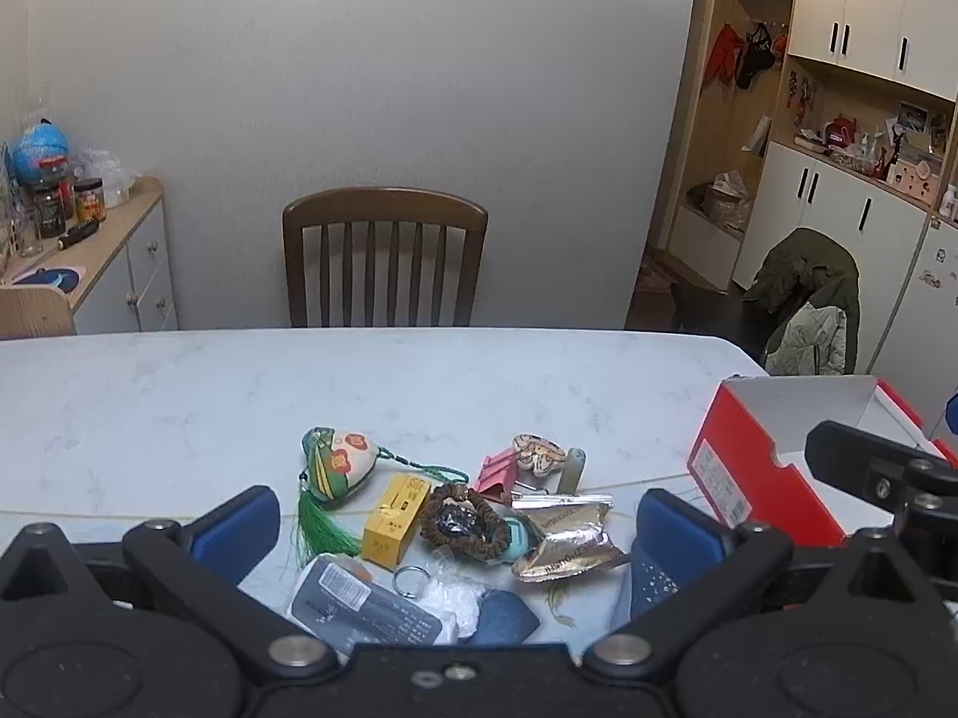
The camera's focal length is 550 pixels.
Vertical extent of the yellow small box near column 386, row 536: 32 millimeters
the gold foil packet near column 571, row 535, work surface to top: 43 millimeters
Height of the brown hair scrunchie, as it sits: 36 millimeters
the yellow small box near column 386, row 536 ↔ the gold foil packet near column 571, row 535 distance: 140 millimeters
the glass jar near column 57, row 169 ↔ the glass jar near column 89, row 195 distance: 126 millimeters
